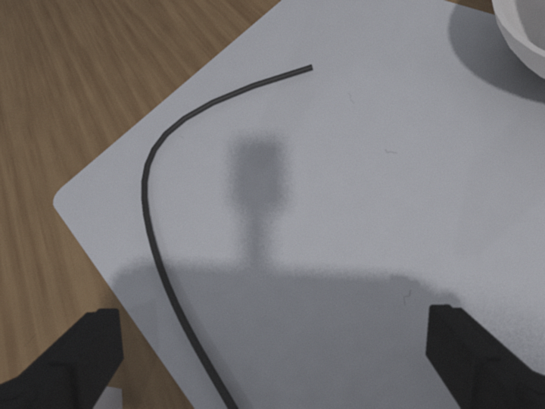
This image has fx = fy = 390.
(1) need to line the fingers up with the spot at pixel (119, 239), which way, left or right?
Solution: left
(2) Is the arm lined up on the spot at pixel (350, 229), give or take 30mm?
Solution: No.
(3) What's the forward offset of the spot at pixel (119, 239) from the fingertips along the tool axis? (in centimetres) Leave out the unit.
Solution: 9.9
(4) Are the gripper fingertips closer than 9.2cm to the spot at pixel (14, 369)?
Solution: No.
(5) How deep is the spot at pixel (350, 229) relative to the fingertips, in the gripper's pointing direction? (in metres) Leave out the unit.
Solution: 0.065
